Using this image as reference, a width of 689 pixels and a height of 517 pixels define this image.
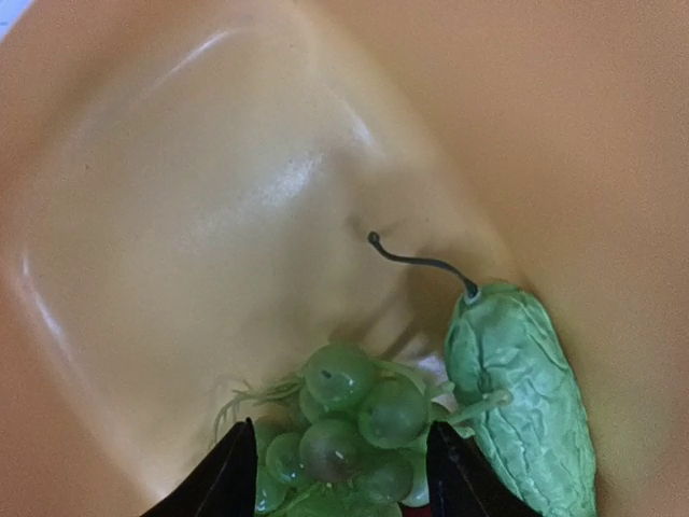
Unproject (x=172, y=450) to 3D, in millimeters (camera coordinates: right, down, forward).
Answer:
(-75, 88, 136)

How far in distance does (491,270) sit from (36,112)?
6.89 inches

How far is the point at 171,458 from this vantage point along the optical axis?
0.450 ft

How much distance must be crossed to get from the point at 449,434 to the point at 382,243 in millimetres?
64

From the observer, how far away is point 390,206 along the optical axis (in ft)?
0.39

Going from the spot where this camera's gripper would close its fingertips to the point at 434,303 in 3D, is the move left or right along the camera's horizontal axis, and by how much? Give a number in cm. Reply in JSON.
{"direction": "right", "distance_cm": 3.2}

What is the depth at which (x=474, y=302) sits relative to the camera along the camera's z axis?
101 mm

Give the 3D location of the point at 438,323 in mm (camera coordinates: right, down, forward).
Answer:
(34, 24, 125)

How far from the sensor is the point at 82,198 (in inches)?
4.79

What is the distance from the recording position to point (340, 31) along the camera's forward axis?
0.11 metres

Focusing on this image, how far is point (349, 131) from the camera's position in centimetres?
11.6

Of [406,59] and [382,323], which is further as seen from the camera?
[382,323]

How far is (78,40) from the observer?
0.08 m

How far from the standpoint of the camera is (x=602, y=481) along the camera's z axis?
10.2 cm

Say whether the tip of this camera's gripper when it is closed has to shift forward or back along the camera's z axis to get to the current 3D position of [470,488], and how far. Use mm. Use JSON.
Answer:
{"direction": "back", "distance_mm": 34}

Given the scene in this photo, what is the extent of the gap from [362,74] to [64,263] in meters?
0.14

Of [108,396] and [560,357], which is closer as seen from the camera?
[560,357]

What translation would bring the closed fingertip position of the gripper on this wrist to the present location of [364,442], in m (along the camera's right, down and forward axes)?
(0.006, -0.001, -0.003)

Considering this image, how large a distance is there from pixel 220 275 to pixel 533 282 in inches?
4.09

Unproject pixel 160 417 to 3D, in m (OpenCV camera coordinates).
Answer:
(-0.077, 0.070, 0.134)

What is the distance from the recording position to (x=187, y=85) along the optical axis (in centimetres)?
11.5

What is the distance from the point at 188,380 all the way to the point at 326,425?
69 millimetres

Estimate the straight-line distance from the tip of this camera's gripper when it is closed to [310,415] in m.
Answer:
0.01

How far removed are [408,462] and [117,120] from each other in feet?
0.51

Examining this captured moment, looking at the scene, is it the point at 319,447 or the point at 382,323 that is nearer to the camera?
the point at 319,447
